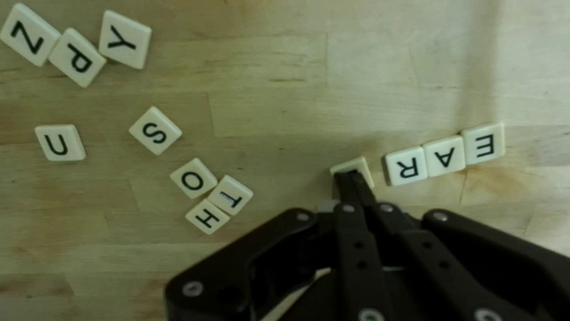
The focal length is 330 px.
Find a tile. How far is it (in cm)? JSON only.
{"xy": [125, 34], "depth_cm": 13.8}
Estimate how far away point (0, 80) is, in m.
0.153
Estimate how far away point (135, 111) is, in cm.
15.9
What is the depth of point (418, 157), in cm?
16.3
